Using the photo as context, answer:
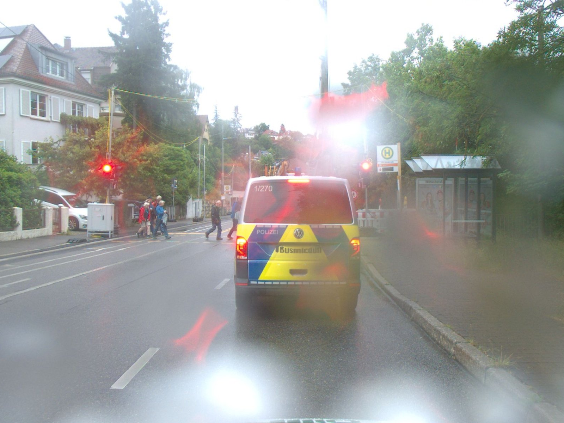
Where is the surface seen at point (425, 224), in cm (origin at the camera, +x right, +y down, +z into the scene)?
(503, 43, 1995)

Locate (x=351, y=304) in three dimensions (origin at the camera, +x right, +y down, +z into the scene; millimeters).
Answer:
(971, 1232, 7886)

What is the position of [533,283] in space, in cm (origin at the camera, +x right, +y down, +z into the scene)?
(465, 128, 1051)

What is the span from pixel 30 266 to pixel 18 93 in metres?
24.9

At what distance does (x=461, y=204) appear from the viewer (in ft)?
65.1

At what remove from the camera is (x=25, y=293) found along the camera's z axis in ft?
31.5

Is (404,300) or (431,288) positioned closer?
(404,300)

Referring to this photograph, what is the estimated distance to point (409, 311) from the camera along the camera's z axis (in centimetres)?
844

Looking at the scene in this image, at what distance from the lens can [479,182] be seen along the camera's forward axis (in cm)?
1978

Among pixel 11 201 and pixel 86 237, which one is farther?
pixel 86 237

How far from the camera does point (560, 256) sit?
12.4 meters

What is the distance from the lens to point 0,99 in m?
34.7

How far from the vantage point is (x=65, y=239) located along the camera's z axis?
72.5 feet

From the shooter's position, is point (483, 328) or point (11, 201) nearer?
point (483, 328)

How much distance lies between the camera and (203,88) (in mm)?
65501

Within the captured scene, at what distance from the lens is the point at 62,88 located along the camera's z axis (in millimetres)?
38060

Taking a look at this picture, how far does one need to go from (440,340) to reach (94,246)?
1567 cm

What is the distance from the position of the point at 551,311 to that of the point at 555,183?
41.4 feet

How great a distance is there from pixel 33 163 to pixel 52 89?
5.04m

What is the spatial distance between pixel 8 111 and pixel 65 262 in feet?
78.2

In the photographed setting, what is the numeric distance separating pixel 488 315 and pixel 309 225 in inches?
102

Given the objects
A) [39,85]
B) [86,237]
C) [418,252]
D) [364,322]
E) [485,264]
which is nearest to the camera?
[364,322]

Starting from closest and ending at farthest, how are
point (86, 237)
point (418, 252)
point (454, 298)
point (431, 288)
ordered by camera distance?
point (454, 298) < point (431, 288) < point (418, 252) < point (86, 237)
